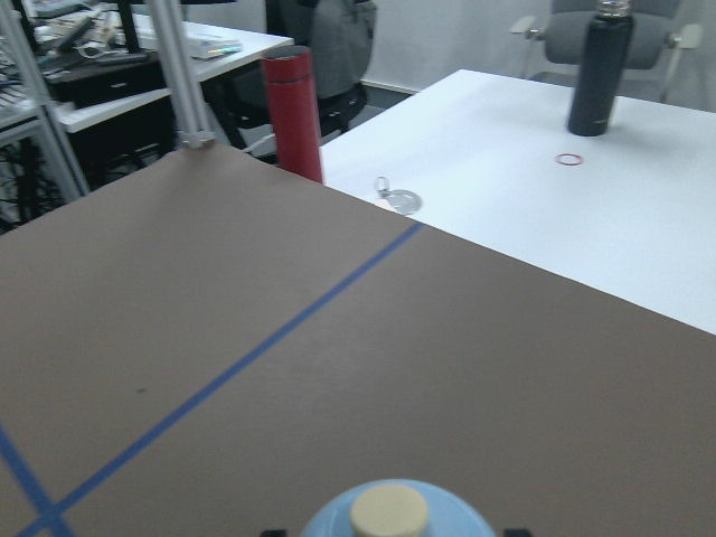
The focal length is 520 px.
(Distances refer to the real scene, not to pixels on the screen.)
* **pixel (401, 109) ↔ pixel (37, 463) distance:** 79.7 centimetres
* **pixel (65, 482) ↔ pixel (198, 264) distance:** 24.7 centimetres
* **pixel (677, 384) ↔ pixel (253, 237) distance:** 42.2 centimetres
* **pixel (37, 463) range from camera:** 38.2 centimetres
